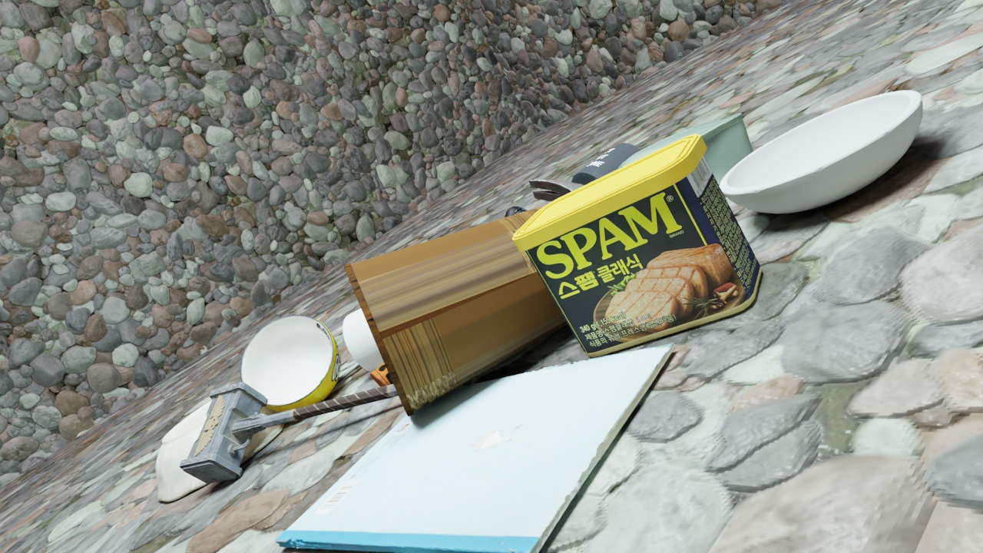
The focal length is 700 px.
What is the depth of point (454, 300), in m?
0.516
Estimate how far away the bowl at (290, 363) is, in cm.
85.0
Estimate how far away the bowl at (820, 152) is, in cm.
53.9
